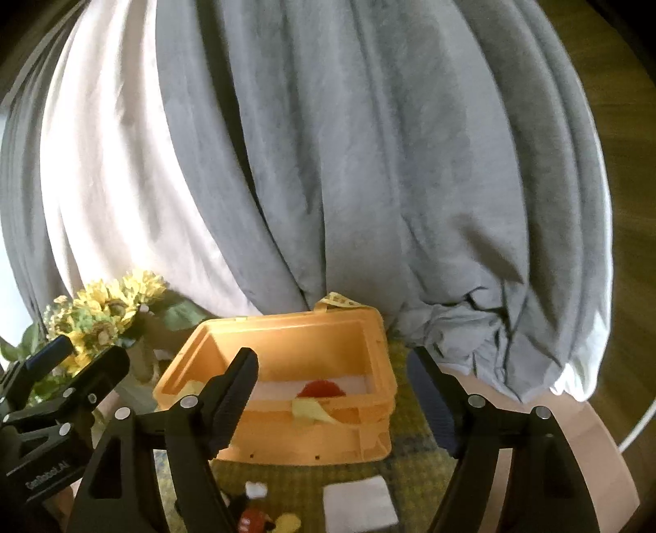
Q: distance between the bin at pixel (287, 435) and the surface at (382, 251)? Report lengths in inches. 11.0 inches.
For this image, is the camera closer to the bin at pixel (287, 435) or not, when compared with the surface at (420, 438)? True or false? True.
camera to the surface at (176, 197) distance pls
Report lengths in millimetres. 398 millimetres.
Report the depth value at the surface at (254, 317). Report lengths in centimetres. 39.4 centimetres.
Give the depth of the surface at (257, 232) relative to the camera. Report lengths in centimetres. 35.4 centimetres.
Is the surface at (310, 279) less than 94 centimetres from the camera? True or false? True.
